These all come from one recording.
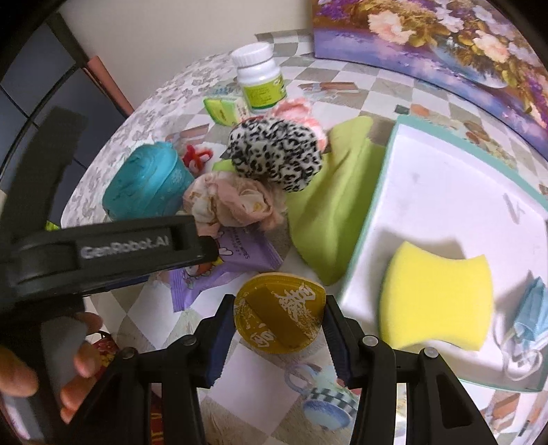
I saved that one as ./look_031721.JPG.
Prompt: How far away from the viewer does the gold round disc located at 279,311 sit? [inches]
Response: 4.1 inches.

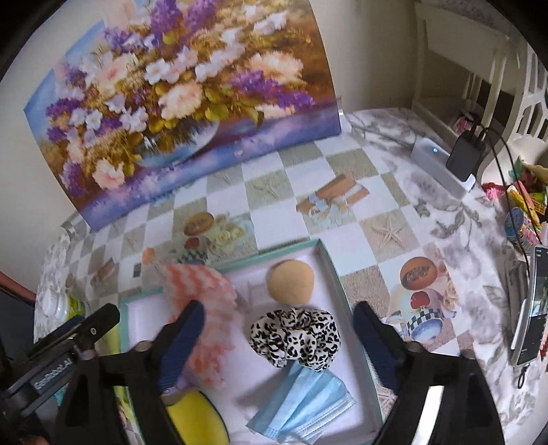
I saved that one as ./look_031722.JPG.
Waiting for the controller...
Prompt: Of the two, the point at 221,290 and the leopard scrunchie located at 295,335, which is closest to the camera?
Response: The leopard scrunchie located at 295,335.

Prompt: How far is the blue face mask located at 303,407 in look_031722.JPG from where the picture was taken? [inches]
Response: 5.2 inches.

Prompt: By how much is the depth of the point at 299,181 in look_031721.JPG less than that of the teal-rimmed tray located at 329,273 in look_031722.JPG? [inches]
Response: 1.8 inches.

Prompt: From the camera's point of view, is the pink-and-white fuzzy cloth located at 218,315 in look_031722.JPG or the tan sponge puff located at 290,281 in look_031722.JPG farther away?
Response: The tan sponge puff.

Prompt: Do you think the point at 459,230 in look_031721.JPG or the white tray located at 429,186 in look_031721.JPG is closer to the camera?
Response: The point at 459,230 in look_031721.JPG.

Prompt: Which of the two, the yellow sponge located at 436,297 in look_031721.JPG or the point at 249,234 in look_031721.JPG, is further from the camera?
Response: The point at 249,234 in look_031721.JPG.

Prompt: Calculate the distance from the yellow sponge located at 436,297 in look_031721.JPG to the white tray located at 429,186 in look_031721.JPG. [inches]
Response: 4.7 inches.

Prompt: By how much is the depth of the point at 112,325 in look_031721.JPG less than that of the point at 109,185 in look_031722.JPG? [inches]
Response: 5.6 inches.

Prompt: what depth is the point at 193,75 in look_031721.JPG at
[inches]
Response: 18.4 inches.

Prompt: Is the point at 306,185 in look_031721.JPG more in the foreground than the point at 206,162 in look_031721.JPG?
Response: Yes.

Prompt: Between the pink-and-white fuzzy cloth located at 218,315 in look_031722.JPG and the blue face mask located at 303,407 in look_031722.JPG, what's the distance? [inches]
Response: 4.6 inches.

